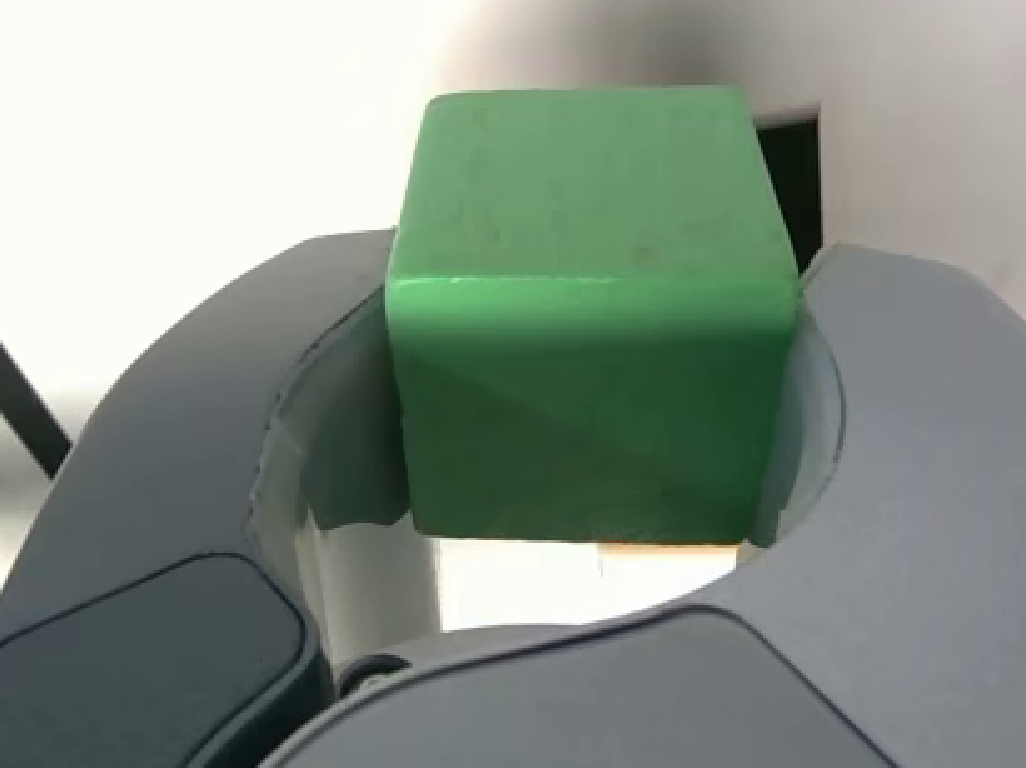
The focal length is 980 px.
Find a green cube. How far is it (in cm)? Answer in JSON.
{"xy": [596, 278], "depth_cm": 9.3}
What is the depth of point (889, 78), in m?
0.247
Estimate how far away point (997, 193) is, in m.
0.264
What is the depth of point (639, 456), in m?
0.102
